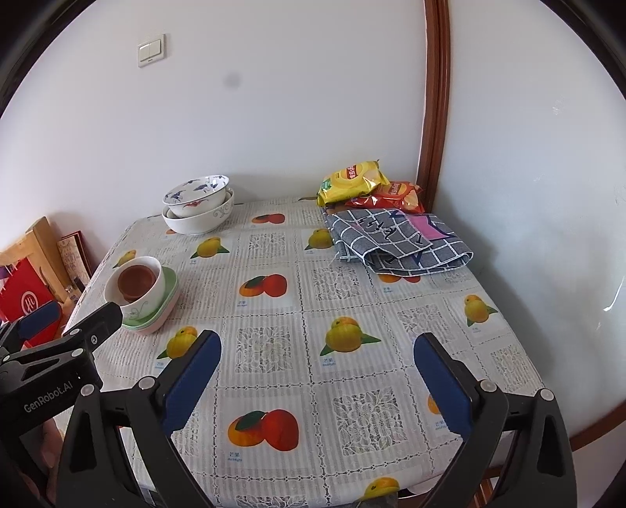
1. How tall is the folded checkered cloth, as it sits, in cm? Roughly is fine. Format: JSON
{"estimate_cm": 6}
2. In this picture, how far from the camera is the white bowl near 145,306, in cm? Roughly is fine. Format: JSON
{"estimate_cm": 30}
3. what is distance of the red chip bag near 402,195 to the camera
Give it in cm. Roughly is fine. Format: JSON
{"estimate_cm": 56}
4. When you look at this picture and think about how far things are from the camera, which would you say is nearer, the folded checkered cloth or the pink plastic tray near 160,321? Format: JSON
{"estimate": "pink plastic tray"}
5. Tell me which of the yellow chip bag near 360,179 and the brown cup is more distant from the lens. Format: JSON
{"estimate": "yellow chip bag"}
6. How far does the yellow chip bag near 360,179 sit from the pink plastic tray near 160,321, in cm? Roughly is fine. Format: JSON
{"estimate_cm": 52}
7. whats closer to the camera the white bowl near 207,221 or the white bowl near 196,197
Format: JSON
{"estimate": "white bowl near 207,221"}
